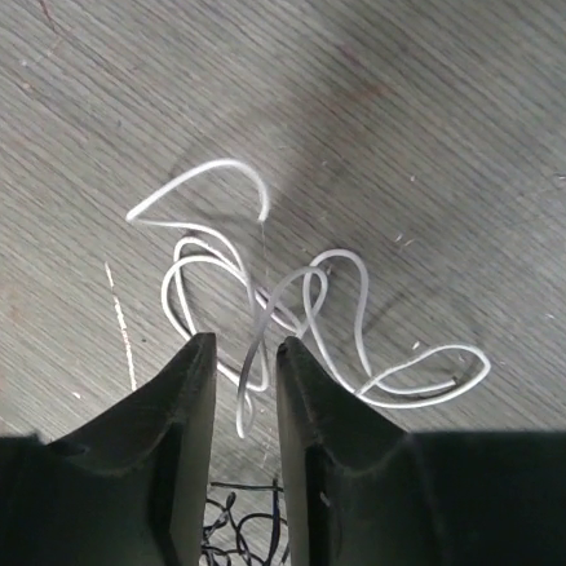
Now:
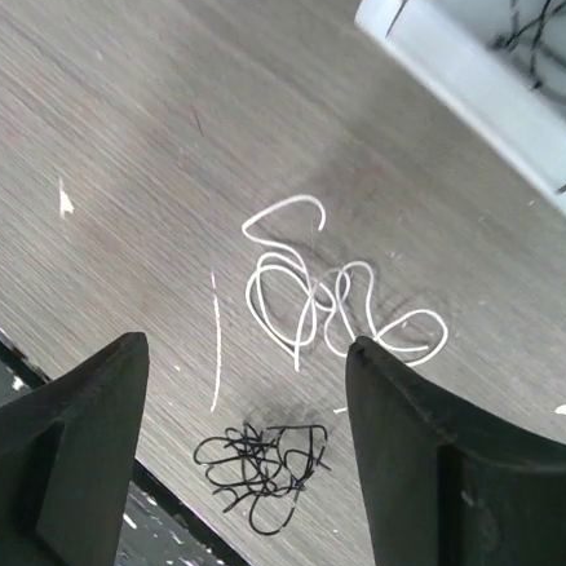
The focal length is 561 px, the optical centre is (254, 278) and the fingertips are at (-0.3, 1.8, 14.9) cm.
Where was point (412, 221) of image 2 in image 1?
[434, 181]
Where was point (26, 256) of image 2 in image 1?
out of view
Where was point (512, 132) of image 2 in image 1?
out of view
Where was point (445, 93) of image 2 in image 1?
out of view
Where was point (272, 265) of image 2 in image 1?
[196, 256]
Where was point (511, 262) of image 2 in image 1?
out of view
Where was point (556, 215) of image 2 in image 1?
out of view
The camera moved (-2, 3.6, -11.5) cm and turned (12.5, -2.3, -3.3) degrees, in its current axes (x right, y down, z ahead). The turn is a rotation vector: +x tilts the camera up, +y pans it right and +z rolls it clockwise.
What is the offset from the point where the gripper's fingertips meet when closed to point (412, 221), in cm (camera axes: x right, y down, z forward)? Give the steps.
Same point in image 1: (434, 181)
Lens distortion: small
Without the rotation = (434, 181) rotated by (-12.5, 2.3, 3.3) degrees = (459, 315)
Disparity in y = 315 - 221 = 94 px
Pixels from centre = 315 - 278 = 37 px
Depth = (focal length * move down - pixels from centre * move ahead) / disparity = (561 * 3.6 - 37 * (-11.5)) / 94 = (2019.6 - (-425.5)) / 94 = 2445.1 / 94 = 26.0 cm
Right of the camera = (x - centre x) * depth / focal length = (412 - 254) * 26.0 / 561 = 7.3 cm
Down from the camera = (y - centre y) * depth / focal length = (221 - 278) * 26.0 / 561 = -2.6 cm
Offset = (right, down, depth) - fingertips = (7.3, -2.6, 26.0) - (-0.3, 1.8, 14.9) = (7.6, -4.4, 11.1) cm
Between the fingers? no
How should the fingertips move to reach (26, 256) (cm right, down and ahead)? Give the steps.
Same point in image 1: out of view, so can't triangulate
Depth by eye ~ 33.6 cm
Right of the camera = (x - centre x) * depth / focal length = (26 - 254) * 33.6 / 561 = -13.7 cm
Down from the camera = (y - centre y) * depth / focal length = (256 - 278) * 33.6 / 561 = -1.3 cm
Offset = (right, down, depth) - fingertips = (-13.7, -1.3, 33.6) - (-0.3, 1.8, 14.9) = (-13.4, -3.1, 18.7) cm
Between the fingers? no
